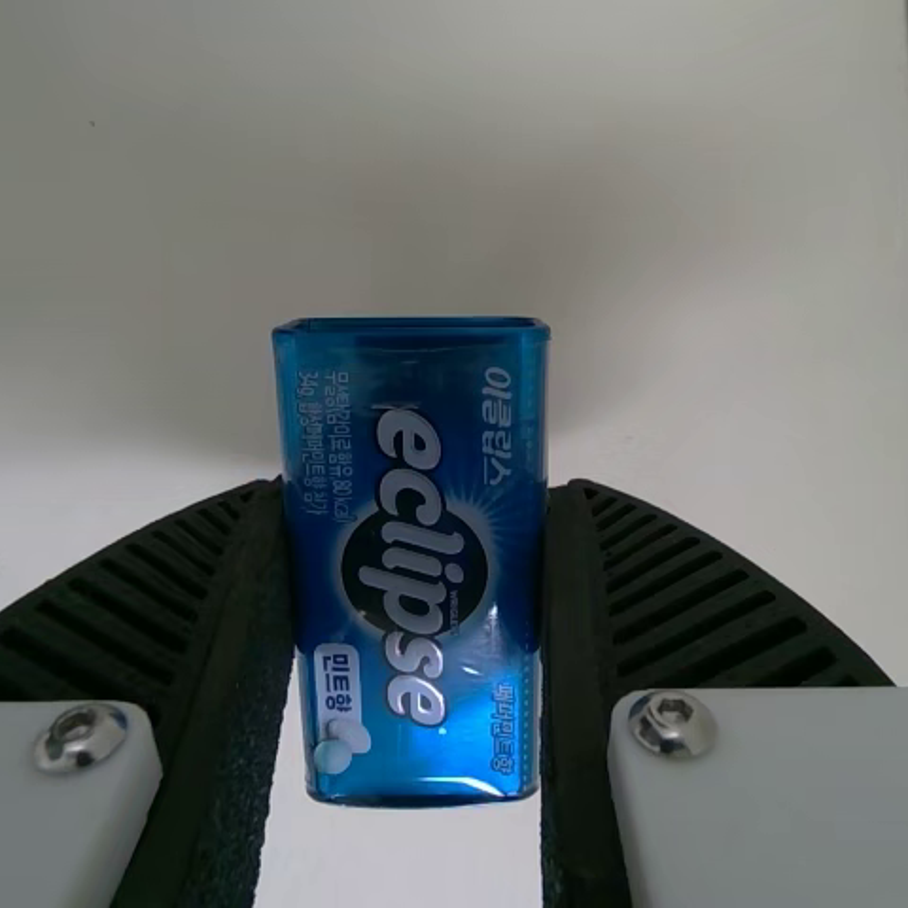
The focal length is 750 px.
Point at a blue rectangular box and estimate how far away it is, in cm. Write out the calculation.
Position in the image: (411, 417)
Edges: (410, 318), (410, 804)
Size in the image = 804 - 318 = 486 px
True size ≈ 7.1 cm
Depth = focal length × true size / size in the image = 750 × 7.1 / 486 = 11.0 cm
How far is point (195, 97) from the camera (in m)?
0.148
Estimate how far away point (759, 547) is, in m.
0.175
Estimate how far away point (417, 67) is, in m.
0.152
